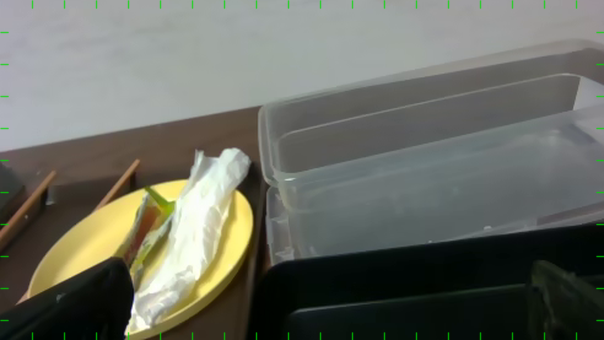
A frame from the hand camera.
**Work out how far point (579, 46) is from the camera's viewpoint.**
~36.4 cm

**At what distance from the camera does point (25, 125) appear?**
~61.6 cm

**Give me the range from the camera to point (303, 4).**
~53.3 cm

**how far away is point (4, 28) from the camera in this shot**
~53.9 cm

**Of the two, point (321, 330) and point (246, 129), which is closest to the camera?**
point (321, 330)

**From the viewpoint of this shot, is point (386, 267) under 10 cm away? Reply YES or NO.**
NO

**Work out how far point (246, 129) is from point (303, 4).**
~18.8 cm

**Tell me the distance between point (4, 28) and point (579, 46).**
~69.3 cm

